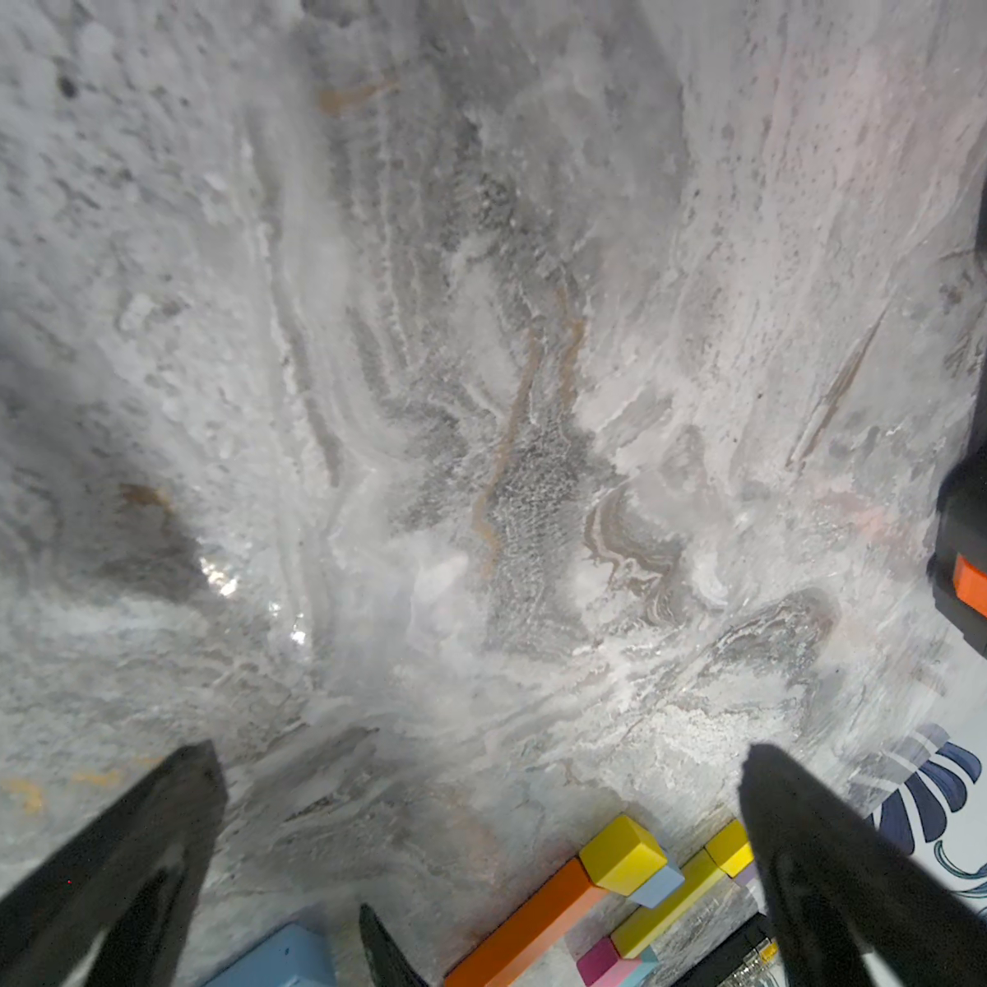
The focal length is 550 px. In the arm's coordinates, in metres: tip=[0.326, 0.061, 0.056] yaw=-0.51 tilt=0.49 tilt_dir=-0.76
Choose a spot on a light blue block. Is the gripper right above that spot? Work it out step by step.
Light blue block: pixel (292, 951)
Where the gripper would land: (386, 590)
Offset right in the picture: about -0.047 m
Offset up in the picture: about -0.126 m
Picture right, in the arm's axes = (cos(yaw), sin(yaw)) = (cos(-0.51), sin(-0.51)) = (0.873, -0.488)
Picture up, in the arm's axes = (-sin(yaw), cos(yaw)) = (0.488, 0.873)
Move = offset right * picture right + offset up * picture up = -0.047 * (0.873, -0.488) + (-0.126) * (0.488, 0.873) = (-0.103, -0.087) m
Goal = tip + move = (0.326, 0.061) + (-0.103, -0.087) = (0.223, -0.026) m
Distance to move = sqrt((-0.103)^2 + (-0.087)^2) = 0.135 m
Lined up (within 0.02 m)? 0.135 >= 0.02, so no
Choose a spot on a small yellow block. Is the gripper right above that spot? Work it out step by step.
Small yellow block: pixel (731, 854)
Where the gripper would land: (386, 590)
Offset right in the picture: about 0.215 m
Offset up in the picture: about -0.329 m
Picture right, in the arm's axes = (cos(yaw), sin(yaw)) = (cos(-0.51), sin(-0.51)) = (0.873, -0.488)
Picture up, in the arm's axes = (-sin(yaw), cos(yaw)) = (0.488, 0.873)
Move = offset right * picture right + offset up * picture up = 0.215 * (0.873, -0.488) + (-0.329) * (0.488, 0.873) = (0.027, -0.392) m
Goal = tip + move = (0.326, 0.061) + (0.027, -0.392) = (0.353, -0.331) m
Distance to move = sqrt(0.027^2 + (-0.392)^2) = 0.393 m
Lined up (within 0.02 m)? 0.393 >= 0.02, so no
